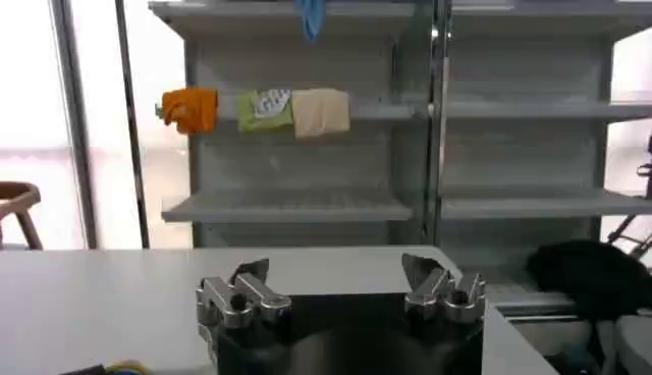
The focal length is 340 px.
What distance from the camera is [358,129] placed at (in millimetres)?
1537

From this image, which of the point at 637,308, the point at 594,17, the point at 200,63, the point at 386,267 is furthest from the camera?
the point at 200,63

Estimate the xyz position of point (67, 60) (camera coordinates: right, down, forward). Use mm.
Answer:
(-1335, -678, 1698)

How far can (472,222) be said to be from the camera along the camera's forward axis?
5.213 ft

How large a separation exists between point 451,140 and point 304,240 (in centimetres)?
82.6

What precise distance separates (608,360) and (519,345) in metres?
0.911

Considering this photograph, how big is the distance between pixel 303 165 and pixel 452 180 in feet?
2.306

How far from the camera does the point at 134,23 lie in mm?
1632

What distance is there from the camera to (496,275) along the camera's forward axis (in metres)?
1.474

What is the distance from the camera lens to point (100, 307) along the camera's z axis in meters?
0.462

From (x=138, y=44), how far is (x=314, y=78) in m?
0.913

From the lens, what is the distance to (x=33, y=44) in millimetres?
1697

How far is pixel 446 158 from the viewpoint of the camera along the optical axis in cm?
155.6

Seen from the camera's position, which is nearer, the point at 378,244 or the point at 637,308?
the point at 637,308

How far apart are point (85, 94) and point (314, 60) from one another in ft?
4.012

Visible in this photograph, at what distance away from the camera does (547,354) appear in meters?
1.192

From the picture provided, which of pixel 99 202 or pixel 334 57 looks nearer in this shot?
pixel 334 57

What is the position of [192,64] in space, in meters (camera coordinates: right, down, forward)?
(-0.618, -0.578, 1.501)

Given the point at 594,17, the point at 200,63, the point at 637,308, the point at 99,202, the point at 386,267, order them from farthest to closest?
the point at 99,202 > the point at 200,63 > the point at 594,17 > the point at 637,308 > the point at 386,267

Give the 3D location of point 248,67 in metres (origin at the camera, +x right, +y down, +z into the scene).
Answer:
(-0.368, -0.565, 1.508)

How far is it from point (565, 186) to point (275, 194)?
135.7cm

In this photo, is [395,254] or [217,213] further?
[217,213]

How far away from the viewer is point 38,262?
615 mm
